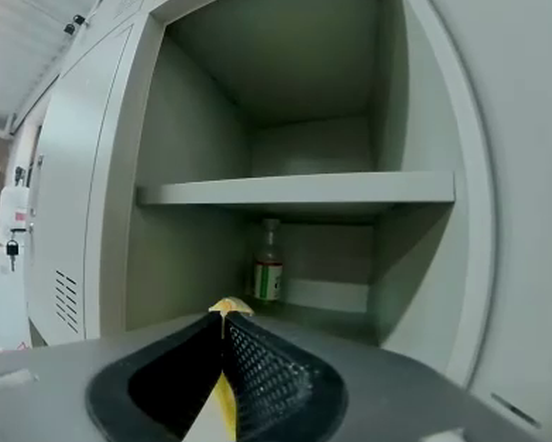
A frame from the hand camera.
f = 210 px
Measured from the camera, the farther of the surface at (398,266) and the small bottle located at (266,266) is the small bottle located at (266,266).
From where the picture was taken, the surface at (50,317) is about 17.4 centimeters away.
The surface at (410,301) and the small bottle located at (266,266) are 30.4 centimeters apart.
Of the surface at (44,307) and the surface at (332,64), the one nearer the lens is the surface at (44,307).
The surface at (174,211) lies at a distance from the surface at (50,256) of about 18.3 centimeters.
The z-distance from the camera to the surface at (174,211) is 26.9 centimeters.
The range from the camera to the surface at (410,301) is 20.2 centimeters.
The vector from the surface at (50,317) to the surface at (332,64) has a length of 56.9 centimeters.
